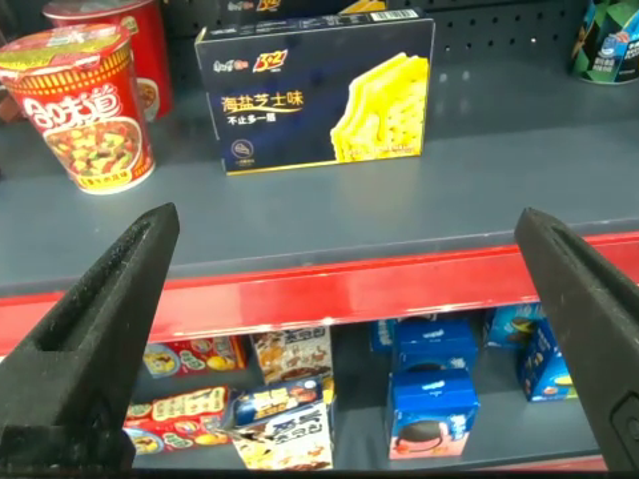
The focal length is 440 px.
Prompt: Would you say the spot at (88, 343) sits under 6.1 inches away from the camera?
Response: Yes.

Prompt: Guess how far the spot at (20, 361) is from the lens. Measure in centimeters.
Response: About 7.4 centimeters from the camera.

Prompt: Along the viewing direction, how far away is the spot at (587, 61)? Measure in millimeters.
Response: Close to 434 millimeters.

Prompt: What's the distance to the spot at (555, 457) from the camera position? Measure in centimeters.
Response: The depth is 56.9 centimeters.

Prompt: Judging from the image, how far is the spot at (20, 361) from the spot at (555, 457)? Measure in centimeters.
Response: ~66.4 centimeters

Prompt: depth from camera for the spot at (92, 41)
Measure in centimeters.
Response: The spot at (92, 41) sits about 29.7 centimeters away.

